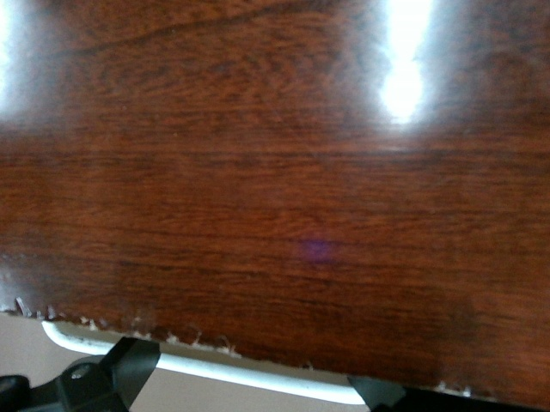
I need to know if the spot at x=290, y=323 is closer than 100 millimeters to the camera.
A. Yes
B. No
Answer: A
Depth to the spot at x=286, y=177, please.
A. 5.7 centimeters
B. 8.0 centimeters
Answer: B
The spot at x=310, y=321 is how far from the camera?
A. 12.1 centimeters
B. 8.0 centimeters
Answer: B
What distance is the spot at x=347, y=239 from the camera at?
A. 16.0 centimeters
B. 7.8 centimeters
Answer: B
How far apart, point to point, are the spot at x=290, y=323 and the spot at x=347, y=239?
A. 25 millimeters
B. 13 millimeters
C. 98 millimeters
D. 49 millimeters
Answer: A
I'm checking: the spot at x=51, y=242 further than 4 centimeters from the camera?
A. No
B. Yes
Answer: B
